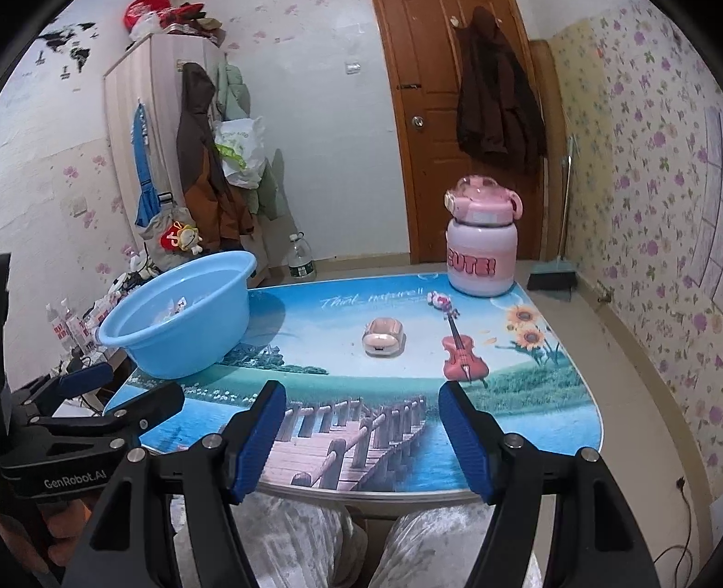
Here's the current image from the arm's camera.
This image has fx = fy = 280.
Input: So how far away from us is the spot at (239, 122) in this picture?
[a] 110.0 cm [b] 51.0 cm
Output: [a] 110.0 cm
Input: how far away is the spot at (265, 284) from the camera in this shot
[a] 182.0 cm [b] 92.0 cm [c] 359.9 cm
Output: [a] 182.0 cm
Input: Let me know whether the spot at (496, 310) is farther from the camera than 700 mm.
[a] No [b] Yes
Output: [a] No
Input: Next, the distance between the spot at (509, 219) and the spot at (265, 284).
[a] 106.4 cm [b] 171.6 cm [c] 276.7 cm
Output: [b] 171.6 cm
